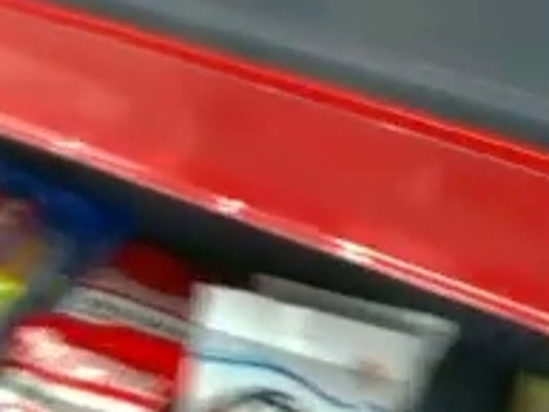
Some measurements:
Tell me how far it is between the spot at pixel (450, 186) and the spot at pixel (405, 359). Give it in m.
Roughly 0.416 m in a straight line.
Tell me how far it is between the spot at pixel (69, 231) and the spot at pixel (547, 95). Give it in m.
Roughly 0.546 m in a straight line.
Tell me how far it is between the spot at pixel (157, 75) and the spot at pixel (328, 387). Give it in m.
Roughly 0.402 m in a straight line.
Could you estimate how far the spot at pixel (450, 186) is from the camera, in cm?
Its depth is about 21.4 cm.
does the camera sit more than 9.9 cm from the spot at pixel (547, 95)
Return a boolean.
True
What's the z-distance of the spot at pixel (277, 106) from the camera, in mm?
223 mm from the camera.
